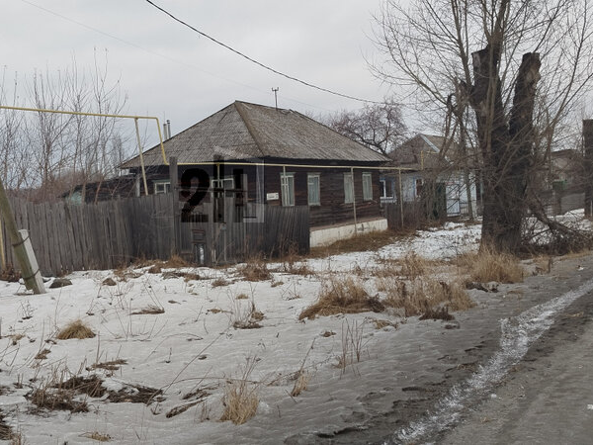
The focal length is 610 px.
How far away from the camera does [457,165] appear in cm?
1488

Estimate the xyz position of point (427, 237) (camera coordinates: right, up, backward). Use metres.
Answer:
(4.59, -0.54, -22.28)

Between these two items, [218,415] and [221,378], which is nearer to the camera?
[218,415]

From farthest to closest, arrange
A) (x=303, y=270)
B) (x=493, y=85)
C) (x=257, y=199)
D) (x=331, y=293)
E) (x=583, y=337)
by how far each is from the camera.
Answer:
(x=257, y=199)
(x=493, y=85)
(x=303, y=270)
(x=331, y=293)
(x=583, y=337)

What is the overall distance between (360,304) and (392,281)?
219cm

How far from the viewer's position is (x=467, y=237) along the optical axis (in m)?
19.5

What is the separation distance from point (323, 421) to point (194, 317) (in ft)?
13.7

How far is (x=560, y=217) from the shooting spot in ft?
56.6

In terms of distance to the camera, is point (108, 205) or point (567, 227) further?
point (567, 227)

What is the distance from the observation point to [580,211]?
31.4 m

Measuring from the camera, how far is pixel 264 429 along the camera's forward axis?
4.02 metres

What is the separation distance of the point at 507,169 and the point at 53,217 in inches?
399

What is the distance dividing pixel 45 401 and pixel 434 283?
20.4 ft

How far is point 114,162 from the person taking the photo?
20.7 m

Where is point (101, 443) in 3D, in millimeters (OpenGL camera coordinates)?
(-1224, -1390, -3698)

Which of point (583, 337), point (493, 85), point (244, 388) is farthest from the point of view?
point (493, 85)

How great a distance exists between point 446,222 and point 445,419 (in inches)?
958

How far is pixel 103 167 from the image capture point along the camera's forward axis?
1783 centimetres

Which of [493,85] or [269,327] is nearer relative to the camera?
[269,327]

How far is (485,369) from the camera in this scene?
537 centimetres

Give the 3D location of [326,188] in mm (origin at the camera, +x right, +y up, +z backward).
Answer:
(1139, 1330, -24001)

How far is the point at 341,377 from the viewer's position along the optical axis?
17.2 feet

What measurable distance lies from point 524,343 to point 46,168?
14005 mm
